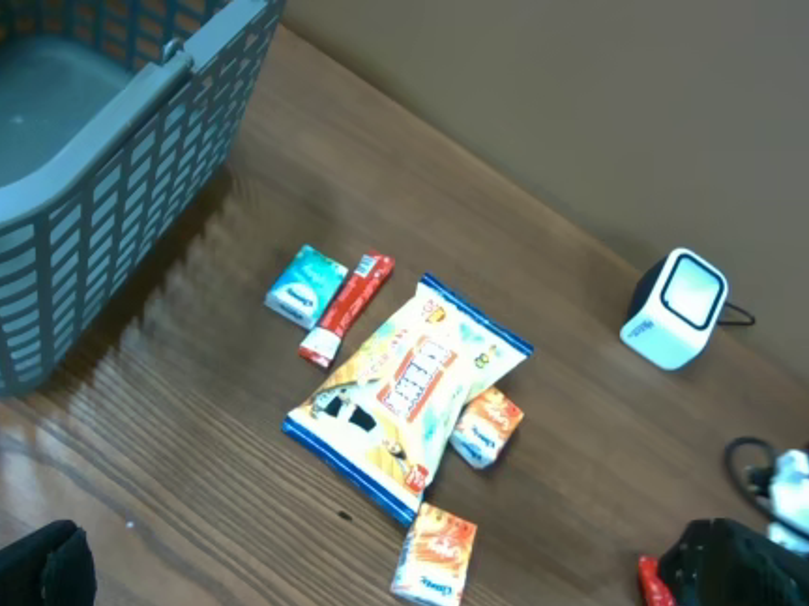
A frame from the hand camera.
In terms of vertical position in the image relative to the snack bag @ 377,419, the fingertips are further down.
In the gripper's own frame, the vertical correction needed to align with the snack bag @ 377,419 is 22.9 centimeters down.
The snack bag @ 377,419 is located 44.4 centimeters from the end effector's fingertips.
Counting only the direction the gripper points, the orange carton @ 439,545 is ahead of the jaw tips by 30.3 centimeters.
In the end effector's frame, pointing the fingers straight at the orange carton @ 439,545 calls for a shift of 3.6 centimeters to the right and 30.1 centimeters down.
